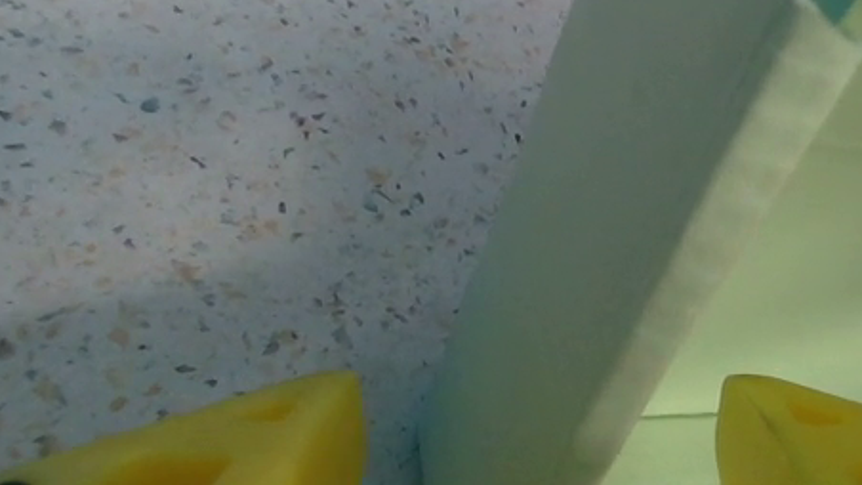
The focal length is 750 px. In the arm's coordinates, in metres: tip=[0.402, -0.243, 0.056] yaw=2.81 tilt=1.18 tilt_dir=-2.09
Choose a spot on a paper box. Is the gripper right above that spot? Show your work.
Paper box: pixel (832, 149)
Where the gripper would land: (540, 413)
Gap right in the image ≈ 0.034 m
Gap up in the image ≈ 0.034 m
Image right, in the arm's axes = (cos(yaw), sin(yaw)) = (cos(2.81), sin(2.81)) = (-0.946, 0.326)
Image up, in the arm's axes = (-sin(yaw), cos(yaw)) = (-0.326, -0.946)
Move = gap right × image right + gap up × image up = 0.034 × (-0.946, 0.326) + 0.034 × (-0.326, -0.946) = (-0.043, -0.021) m
Goal = tip + move = (0.402, -0.243) + (-0.043, -0.021) = (0.359, -0.264) m
Length of the move = √((-0.043)² + (-0.021)²) = 0.048 m
Lined up (within 0.02 m)? 0.048 ≥ 0.02, so no
